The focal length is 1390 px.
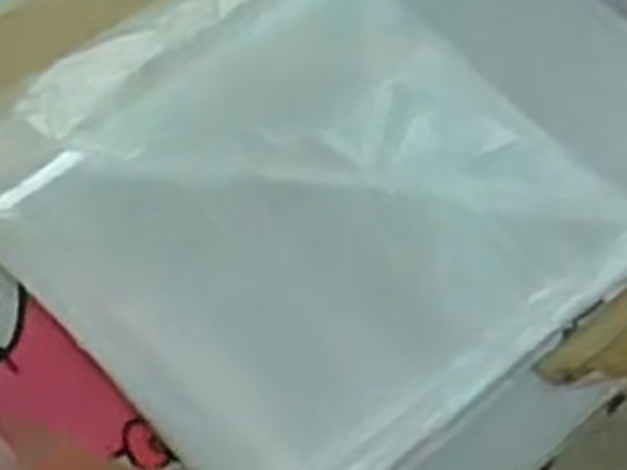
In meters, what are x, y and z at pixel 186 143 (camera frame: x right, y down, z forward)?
(-0.061, -0.044, 0.669)

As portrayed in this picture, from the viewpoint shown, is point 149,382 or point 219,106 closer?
point 149,382

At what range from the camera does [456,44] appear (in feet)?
2.357

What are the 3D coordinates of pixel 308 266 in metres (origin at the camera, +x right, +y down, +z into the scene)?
(-0.002, 0.015, 0.651)

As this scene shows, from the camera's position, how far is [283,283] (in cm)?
64.5

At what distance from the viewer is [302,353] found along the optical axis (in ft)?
2.050

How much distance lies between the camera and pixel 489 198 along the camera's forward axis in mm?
681

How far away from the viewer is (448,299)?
2.120ft

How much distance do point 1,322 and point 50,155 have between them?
0.087 meters

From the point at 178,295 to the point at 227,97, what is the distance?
0.108m

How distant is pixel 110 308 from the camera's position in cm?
62.4

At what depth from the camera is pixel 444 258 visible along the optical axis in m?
0.661

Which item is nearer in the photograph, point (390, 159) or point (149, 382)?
point (149, 382)

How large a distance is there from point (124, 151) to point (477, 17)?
0.652 ft

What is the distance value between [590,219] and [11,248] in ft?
0.911

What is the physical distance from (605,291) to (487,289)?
0.054 m

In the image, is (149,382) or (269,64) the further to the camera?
(269,64)

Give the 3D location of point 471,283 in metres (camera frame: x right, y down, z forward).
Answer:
(0.073, 0.023, 0.654)

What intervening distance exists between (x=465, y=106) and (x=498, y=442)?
171mm

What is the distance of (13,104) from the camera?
660 millimetres

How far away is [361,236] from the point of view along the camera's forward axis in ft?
2.174
